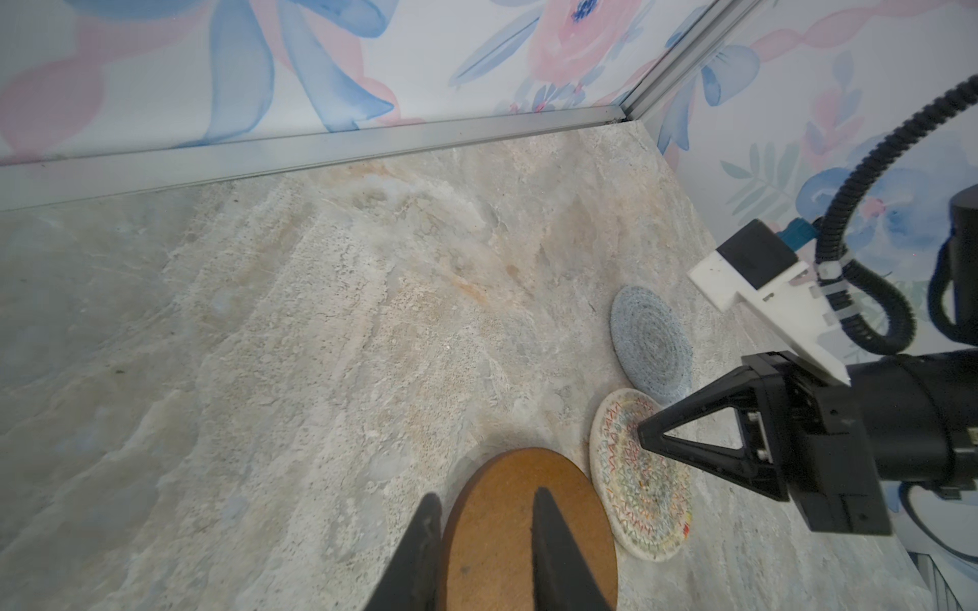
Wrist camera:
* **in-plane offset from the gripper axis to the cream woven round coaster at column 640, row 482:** 11cm to the right; 12cm down
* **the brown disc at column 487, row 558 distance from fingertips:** 9cm
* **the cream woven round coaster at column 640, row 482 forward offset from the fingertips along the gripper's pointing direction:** 10cm
